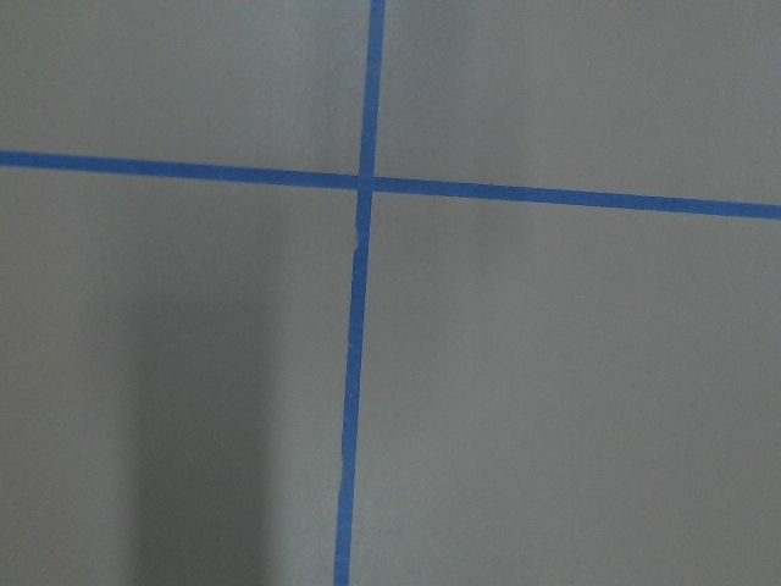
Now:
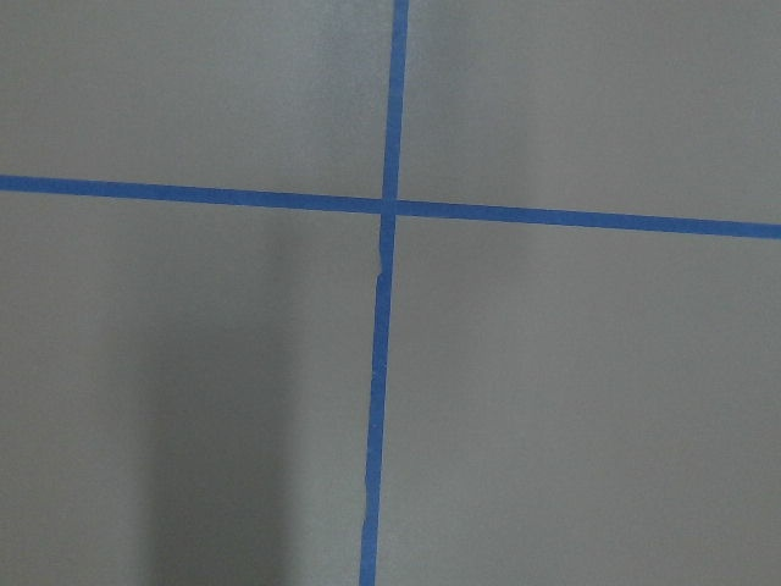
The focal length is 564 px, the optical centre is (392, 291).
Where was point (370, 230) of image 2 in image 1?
[347, 206]
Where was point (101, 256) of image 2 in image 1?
[83, 230]
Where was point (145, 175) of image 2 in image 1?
[126, 150]
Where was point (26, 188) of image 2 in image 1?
[8, 162]
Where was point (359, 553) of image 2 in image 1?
[335, 519]
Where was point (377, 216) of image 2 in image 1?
[354, 192]
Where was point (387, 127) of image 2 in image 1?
[365, 104]
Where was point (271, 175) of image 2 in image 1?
[250, 151]
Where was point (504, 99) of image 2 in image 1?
[481, 77]
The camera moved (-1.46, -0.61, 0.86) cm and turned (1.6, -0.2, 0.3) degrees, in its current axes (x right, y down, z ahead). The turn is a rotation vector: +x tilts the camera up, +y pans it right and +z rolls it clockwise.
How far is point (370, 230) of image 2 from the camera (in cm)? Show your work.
Match in image 1: (347, 206)
Lens distortion: small
With the camera's turn undone = (347, 206) rotated by (-1.6, 0.2, -0.3) degrees = (349, 222)
Disparity in x = 349 - 370 = -21 px
Pixels from centre = 349 - 392 = -43 px
Depth = (focal length × move right - pixels from centre × move ahead) / disparity = (564 × (-1.46) - (-43) × 0.86) / (-21) = (-823.44 - (-36.98)) / (-21) = -786.46 / (-21) = 37.5 cm
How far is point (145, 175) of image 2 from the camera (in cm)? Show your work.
Match in image 1: (126, 150)
Lens distortion: small
With the camera's turn undone = (126, 150) rotated by (-1.6, 0.2, -0.3) degrees = (129, 168)
Disparity in x = 129 - 145 = -16 px
Pixels from centre = 129 - 392 = -263 px
Depth = (focal length × move right - pixels from centre × move ahead) / disparity = (564 × (-1.46) - (-263) × 0.86) / (-16) = (-823.44 - (-226.18)) / (-16) = -597.26 / (-16) = 37.3 cm
